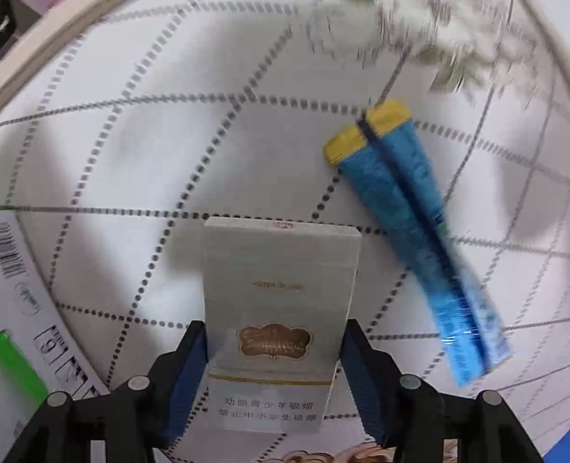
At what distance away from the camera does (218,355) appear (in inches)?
4.21

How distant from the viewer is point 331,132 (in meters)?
0.10

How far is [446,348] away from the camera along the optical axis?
0.12 m

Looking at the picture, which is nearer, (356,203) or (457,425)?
(457,425)

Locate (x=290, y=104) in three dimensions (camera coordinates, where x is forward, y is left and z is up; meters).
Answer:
(0.103, -0.002, 0.048)

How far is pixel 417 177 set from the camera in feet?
0.35

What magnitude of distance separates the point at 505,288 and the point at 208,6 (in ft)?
0.63

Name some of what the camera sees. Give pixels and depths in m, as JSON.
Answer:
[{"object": "pale grey cigarette pack", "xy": [279, 306], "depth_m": 0.103}]

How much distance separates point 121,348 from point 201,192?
3.11 inches

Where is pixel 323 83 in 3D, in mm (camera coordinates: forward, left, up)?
(102, -15, 57)

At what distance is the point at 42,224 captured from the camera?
3.92 inches

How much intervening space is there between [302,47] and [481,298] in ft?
0.46

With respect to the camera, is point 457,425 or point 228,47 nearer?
point 457,425

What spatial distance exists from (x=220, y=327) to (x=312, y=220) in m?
0.05

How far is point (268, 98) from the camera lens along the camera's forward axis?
102mm

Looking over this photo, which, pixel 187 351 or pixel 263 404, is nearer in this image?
pixel 187 351

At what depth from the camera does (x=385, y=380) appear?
0.08 meters

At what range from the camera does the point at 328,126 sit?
104mm
